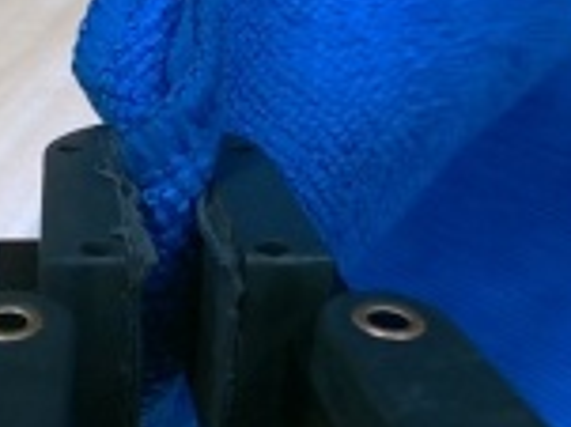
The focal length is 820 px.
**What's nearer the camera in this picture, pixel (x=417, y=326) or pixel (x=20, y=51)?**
Pixel (x=417, y=326)

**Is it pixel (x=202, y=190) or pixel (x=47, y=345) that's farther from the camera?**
Pixel (x=202, y=190)

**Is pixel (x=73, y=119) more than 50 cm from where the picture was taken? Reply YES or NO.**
NO

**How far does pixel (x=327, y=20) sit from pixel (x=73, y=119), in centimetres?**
About 12.1 cm

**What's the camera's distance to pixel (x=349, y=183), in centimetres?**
About 12.6 cm

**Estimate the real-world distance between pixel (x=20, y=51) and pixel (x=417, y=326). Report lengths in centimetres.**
About 18.2 cm

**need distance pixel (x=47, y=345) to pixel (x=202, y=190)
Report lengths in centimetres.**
About 3.3 cm

